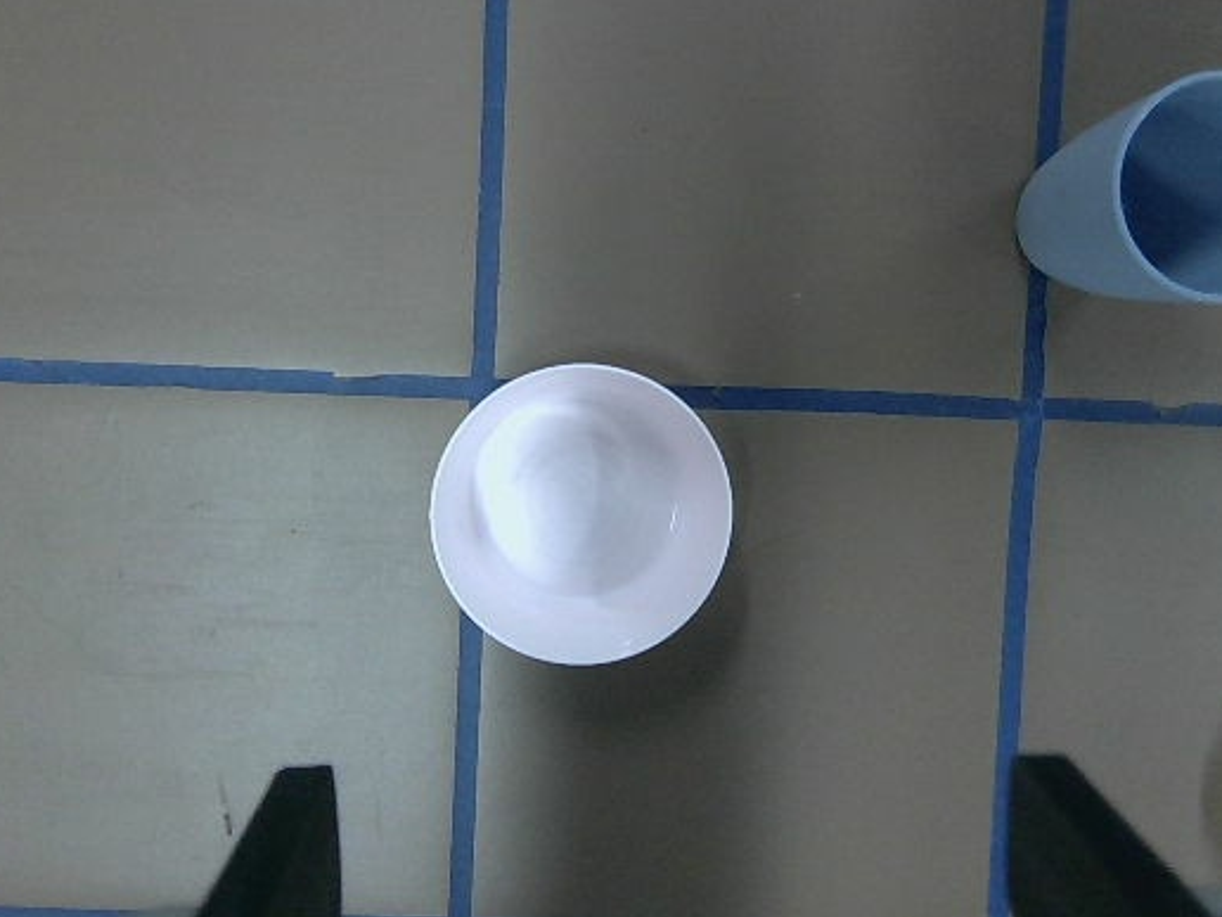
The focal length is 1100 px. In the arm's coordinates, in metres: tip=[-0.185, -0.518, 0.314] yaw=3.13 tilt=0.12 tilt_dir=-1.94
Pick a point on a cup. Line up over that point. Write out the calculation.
Cup: pixel (1192, 197)
Where the gripper would land: (584, 524)
Error right in the picture ≈ 0.244 m
Error up in the picture ≈ 0.131 m
Picture right, in the arm's axes = (cos(yaw), sin(yaw)) = (cos(3.13), sin(3.13)) = (-1.000, 0.012)
Picture up, in the arm's axes = (-sin(yaw), cos(yaw)) = (-0.012, -1.000)
Move = error right * picture right + error up * picture up = 0.244 * (-1.000, 0.012) + 0.131 * (-0.012, -1.000) = (-0.246, -0.128) m
Goal = tip + move = (-0.185, -0.518) + (-0.246, -0.128) = (-0.431, -0.646) m
Length of the move = sqrt((-0.246)^2 + (-0.128)^2) = 0.277 m
Lined up before moving (within 0.02 m)? 0.277 >= 0.02, so no
